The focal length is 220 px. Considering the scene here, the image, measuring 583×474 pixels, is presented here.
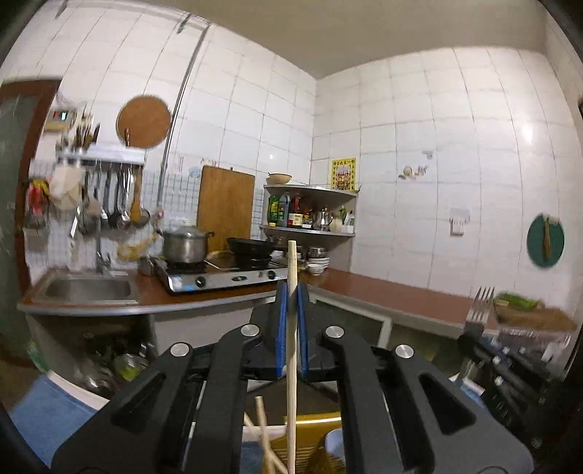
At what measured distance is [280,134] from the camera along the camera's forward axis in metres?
1.85

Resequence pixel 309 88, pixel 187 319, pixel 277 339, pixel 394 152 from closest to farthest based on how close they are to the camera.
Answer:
1. pixel 277 339
2. pixel 187 319
3. pixel 394 152
4. pixel 309 88

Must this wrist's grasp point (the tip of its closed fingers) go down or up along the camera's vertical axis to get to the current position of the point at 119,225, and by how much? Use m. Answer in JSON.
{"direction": "up", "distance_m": 0.074}

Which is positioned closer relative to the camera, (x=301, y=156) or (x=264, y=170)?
(x=264, y=170)

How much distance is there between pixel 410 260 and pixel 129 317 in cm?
171.0

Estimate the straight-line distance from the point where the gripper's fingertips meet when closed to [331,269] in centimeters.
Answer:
180.2

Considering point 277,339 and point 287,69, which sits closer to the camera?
point 277,339

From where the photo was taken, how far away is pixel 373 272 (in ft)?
5.43

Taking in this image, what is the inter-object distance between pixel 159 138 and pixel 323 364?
147.7cm

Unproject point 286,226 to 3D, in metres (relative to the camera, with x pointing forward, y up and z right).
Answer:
(1.731, 0.045, -0.038)

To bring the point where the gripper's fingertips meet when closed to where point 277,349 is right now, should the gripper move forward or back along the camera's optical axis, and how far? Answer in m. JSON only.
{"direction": "back", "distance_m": 0.058}

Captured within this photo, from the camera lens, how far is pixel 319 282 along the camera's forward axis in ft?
4.68

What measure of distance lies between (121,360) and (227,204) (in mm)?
1222

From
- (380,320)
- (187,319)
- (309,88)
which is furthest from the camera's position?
(309,88)

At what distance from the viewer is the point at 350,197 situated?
178.2 cm

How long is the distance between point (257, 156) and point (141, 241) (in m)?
1.08

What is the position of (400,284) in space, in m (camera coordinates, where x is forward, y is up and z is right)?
(1.465, -0.373, 0.788)

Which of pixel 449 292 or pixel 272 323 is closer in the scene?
pixel 272 323

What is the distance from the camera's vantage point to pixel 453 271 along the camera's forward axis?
1.21m

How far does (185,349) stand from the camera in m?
0.07

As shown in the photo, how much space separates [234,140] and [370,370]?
5.606 feet

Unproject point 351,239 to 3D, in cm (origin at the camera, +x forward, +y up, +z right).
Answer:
(180.5, -5.3, 49.1)

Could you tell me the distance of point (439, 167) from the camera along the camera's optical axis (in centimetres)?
129.1

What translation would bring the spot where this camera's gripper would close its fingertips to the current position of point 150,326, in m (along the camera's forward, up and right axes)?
(0.592, -0.341, -0.567)

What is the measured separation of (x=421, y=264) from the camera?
54.63 inches

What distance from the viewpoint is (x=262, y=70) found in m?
1.61

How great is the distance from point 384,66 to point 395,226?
4.886ft
